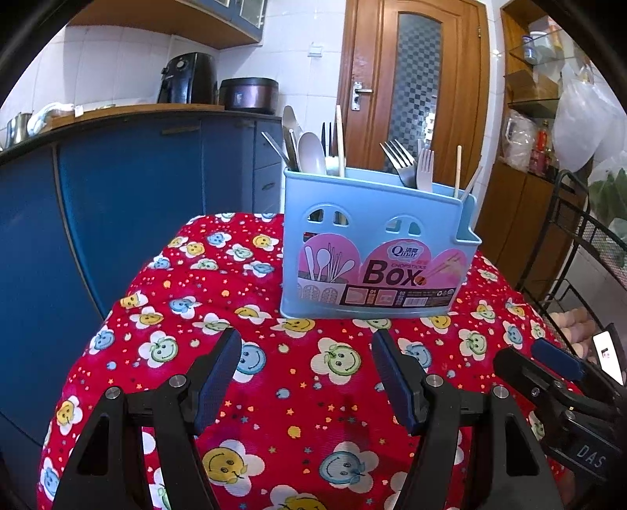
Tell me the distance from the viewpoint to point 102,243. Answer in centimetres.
37.5 centimetres

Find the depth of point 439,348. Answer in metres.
0.199 metres

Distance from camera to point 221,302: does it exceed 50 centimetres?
no

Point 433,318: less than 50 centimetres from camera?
yes

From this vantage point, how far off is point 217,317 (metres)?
0.225 metres

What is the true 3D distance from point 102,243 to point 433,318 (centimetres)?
60.0 centimetres

